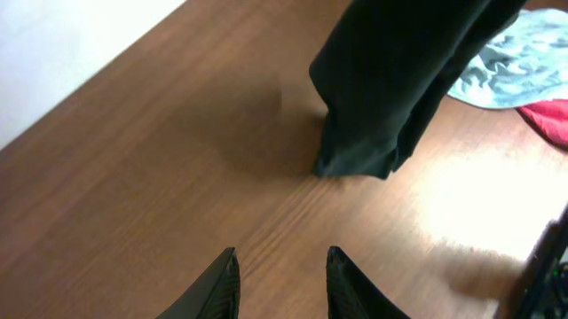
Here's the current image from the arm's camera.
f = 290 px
Is the dark cloth seen at x=403, y=44 positioned less than 15 centimeters from the arm's fingertips?
A. Yes
B. No
Answer: B
